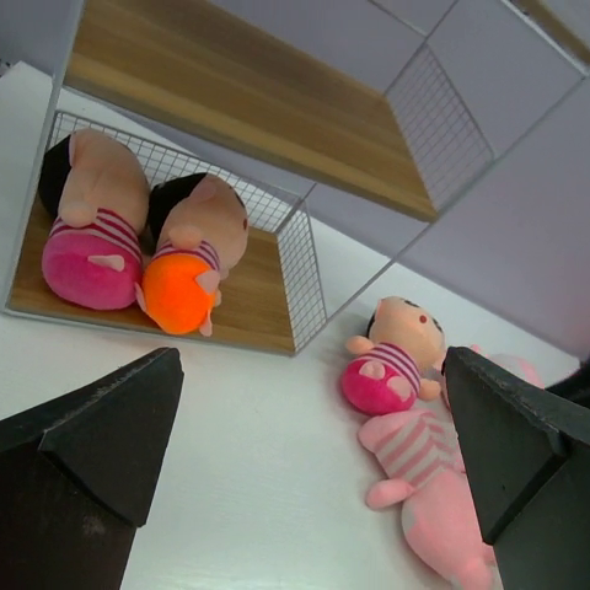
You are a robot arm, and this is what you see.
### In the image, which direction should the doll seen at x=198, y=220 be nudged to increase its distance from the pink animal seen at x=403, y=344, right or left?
Left

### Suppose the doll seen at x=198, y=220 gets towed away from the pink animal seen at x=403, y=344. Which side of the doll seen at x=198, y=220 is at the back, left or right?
Right

